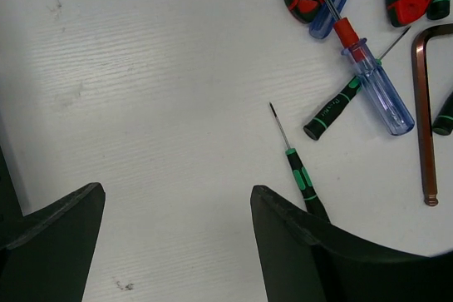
Distance of the black-and-green screwdriver at pixel (314,206) from the gripper fingertips? Use a full sentence.
Right now, the black-and-green screwdriver at pixel (314,206) is 20.6 cm from the gripper tips.
Which do the jaws come closer to, the brown L-shaped hex key at pixel (421,40) or the blue-and-red screwdriver at pixel (383,95)? Use a full sentence.
Comparing the brown L-shaped hex key at pixel (421,40) with the blue-and-red screwdriver at pixel (383,95), the fingertips are nearer to the blue-and-red screwdriver.
Is the green-banded screwdriver handle at pixel (320,123) leftward or rightward of the gripper? Use a full sentence.
With the gripper as reference, the green-banded screwdriver handle at pixel (320,123) sits to the right.
What's the approach distance from the fingertips to the green-banded screwdriver handle at pixel (320,123)? Use a full sentence.
Along the gripper's pointing direction, the green-banded screwdriver handle at pixel (320,123) lies ahead of the fingertips by 13.1 cm.
